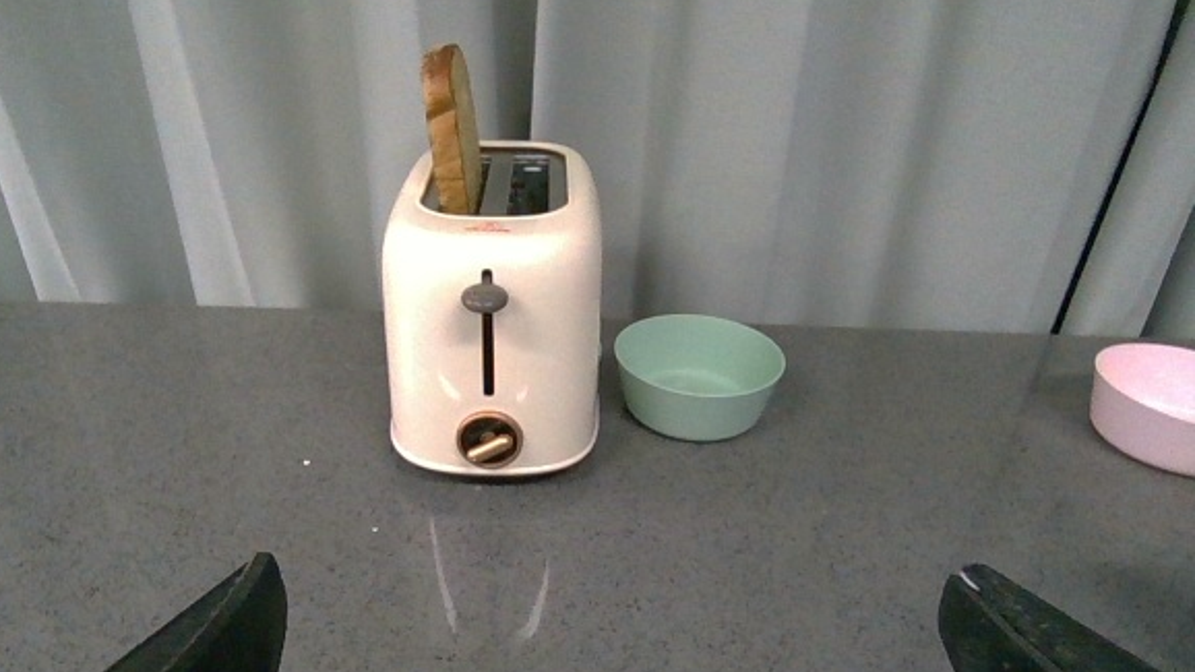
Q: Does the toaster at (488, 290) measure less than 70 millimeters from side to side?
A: no
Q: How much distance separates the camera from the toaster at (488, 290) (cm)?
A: 43.3
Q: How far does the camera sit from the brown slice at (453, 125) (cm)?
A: 48.1
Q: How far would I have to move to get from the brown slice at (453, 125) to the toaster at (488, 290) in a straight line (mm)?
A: 117
